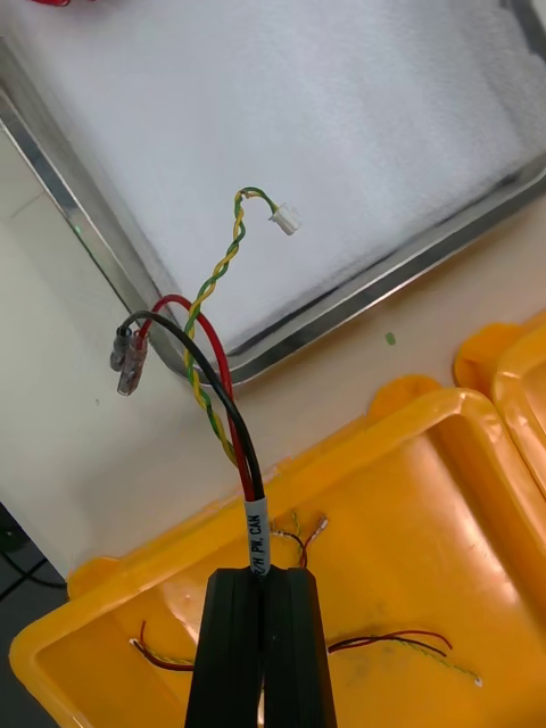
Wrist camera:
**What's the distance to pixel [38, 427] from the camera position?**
0.300 metres.

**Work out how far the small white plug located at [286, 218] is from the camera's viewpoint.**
0.263 metres.

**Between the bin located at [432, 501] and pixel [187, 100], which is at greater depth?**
The bin located at [432, 501].

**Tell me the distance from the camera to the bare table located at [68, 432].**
0.300 metres.

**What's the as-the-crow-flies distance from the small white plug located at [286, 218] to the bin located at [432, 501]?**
0.209 metres.

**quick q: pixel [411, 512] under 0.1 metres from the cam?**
No.

